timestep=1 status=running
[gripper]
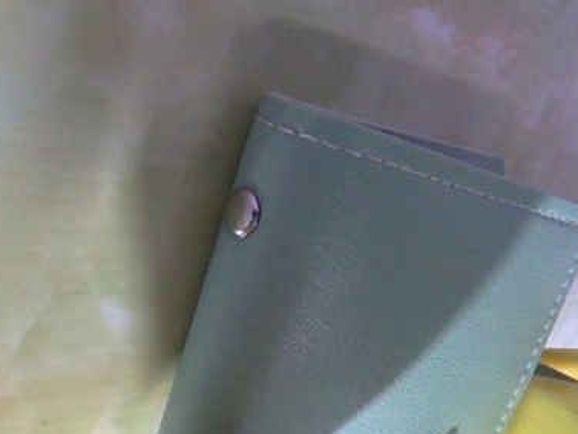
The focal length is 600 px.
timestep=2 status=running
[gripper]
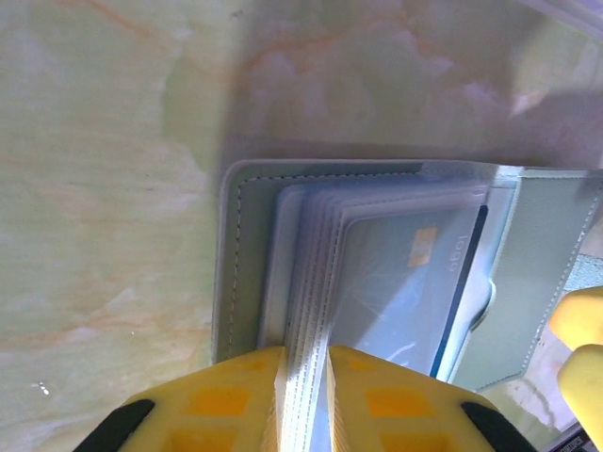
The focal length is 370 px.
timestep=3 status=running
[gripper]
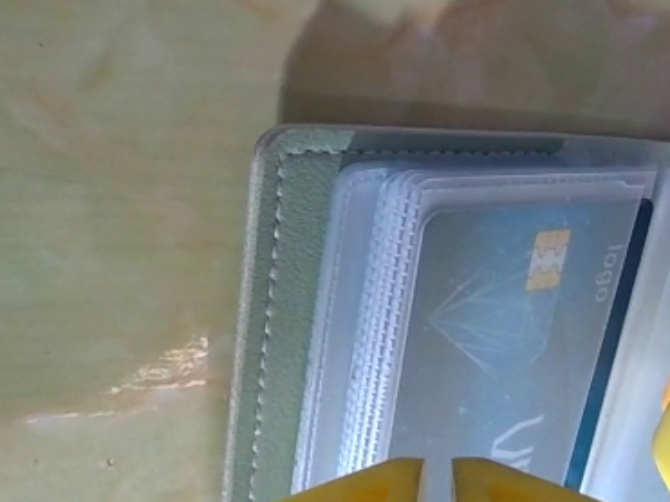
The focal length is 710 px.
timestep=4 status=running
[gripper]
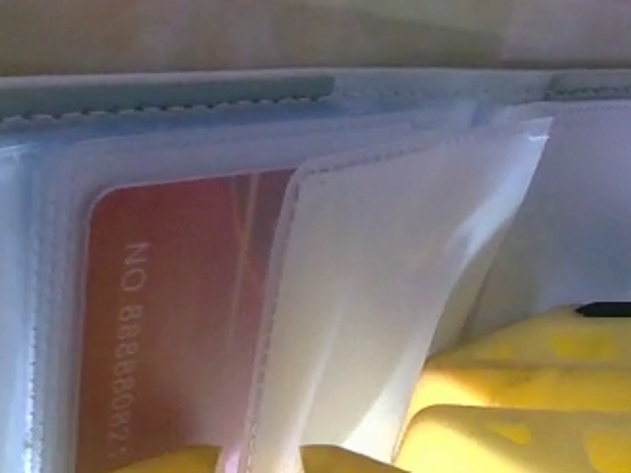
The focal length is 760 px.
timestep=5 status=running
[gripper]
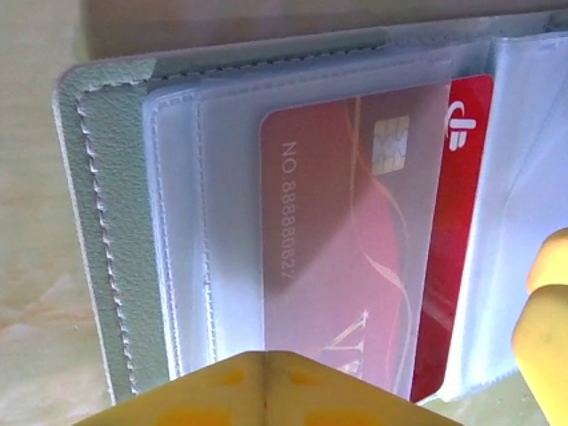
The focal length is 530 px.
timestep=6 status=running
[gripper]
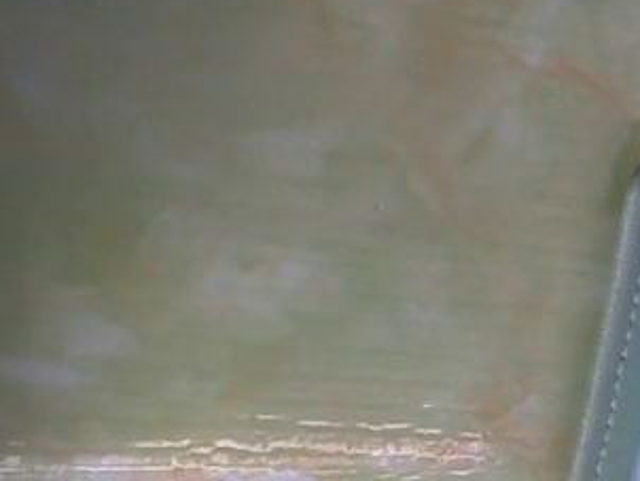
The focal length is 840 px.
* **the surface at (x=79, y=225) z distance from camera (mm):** 103
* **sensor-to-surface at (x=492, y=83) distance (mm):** 114
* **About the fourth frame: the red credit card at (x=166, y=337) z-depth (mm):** 84
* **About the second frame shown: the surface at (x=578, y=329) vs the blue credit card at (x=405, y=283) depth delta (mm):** 22
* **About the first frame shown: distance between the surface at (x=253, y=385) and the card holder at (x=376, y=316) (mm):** 22
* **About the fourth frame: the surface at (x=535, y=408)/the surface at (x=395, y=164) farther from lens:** surface at (x=535, y=408)
